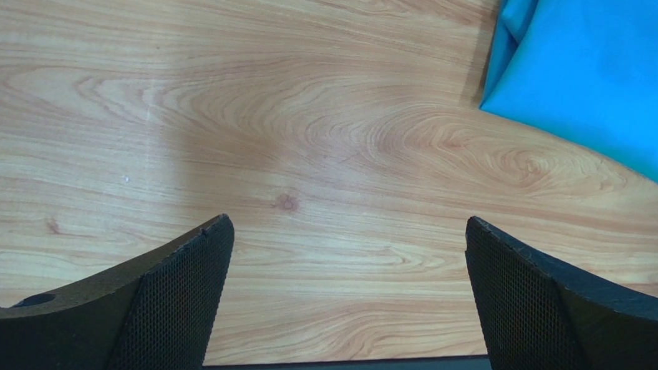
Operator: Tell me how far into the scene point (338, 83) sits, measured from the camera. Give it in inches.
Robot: From the viewpoint of this photo, point (338, 83) is 10.3 inches away.
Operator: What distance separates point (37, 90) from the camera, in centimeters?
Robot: Point (37, 90) sits 21.8 centimeters from the camera.
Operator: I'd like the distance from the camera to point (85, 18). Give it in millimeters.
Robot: The z-distance from the camera to point (85, 18) is 217 millimeters.
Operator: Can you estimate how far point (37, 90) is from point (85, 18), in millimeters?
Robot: Taking depth into account, point (85, 18) and point (37, 90) are 46 millimeters apart.
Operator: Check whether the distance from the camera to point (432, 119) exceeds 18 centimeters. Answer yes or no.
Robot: Yes
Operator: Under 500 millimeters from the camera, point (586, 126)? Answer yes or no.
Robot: Yes
